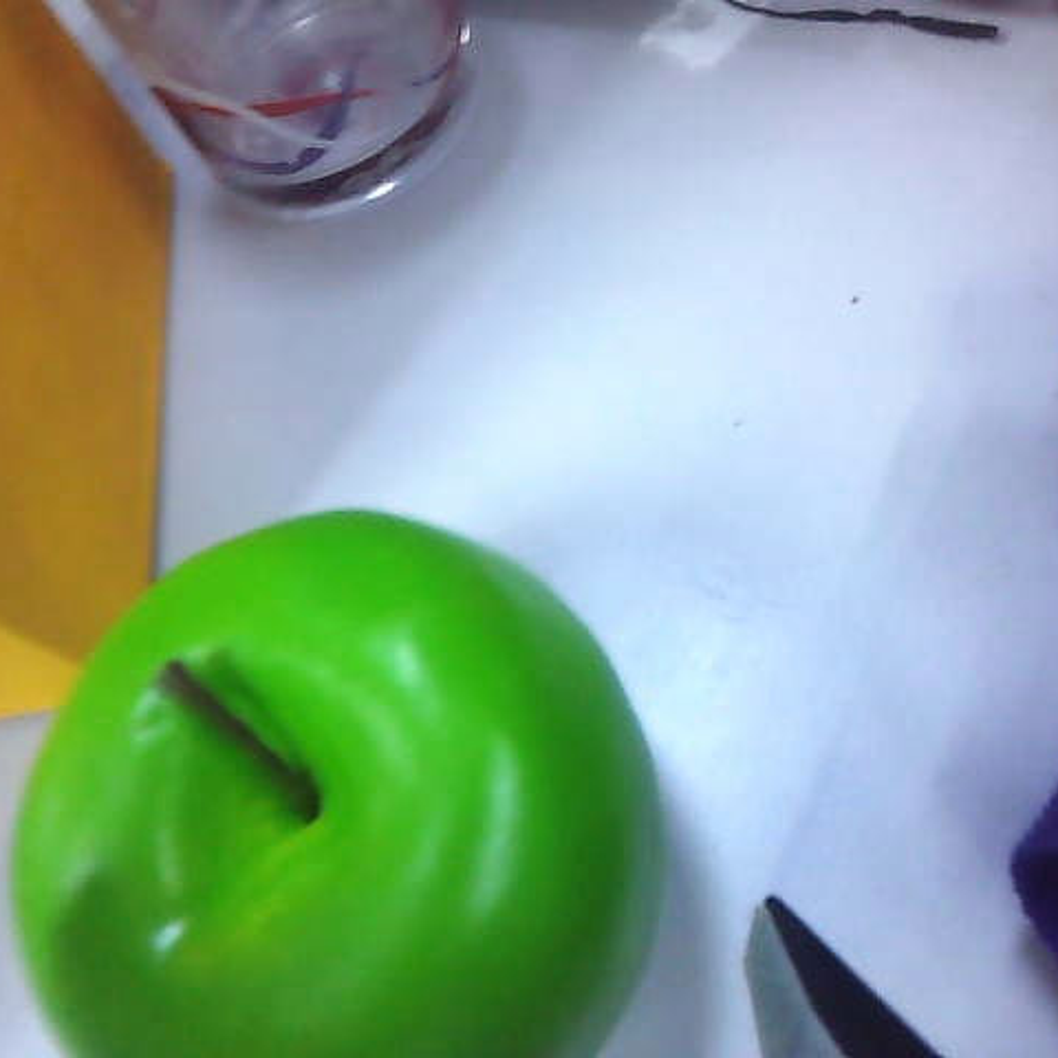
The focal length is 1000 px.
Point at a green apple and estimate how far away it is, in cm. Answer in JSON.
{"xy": [340, 796], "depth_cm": 10.8}
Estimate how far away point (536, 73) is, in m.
0.246
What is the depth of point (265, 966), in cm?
10.5
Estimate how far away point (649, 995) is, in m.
0.153
